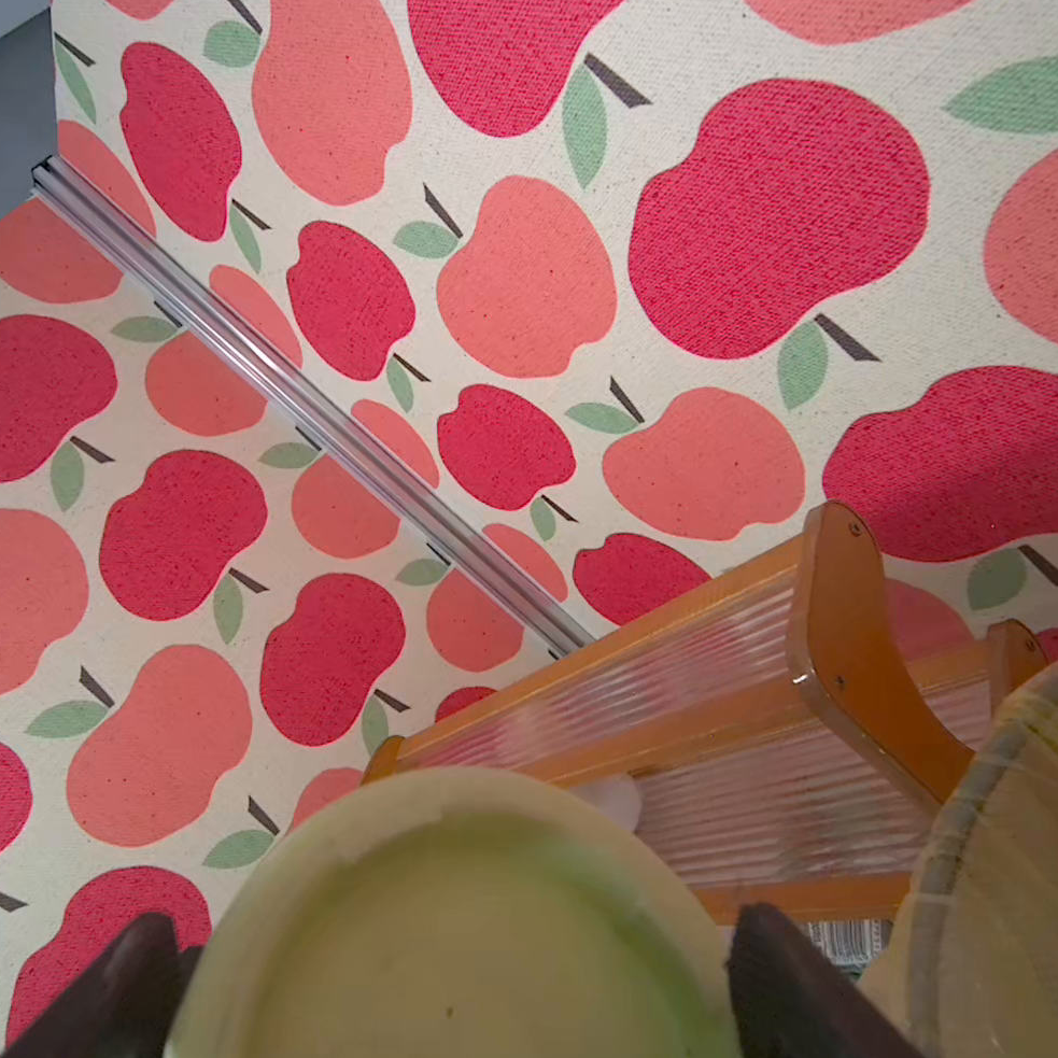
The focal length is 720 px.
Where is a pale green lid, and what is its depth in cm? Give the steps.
Location: (457, 1023)
Edges: (189, 989), (725, 989)
Span in pixels = 725 - 189 = 536 px
Real span: about 6.6 cm
Distance = focal length * real span / span in pixels = 720 * 6.6 / 536 = 8.9 cm
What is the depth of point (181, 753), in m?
0.727
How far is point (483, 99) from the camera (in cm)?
48.3
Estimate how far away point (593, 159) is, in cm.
46.7
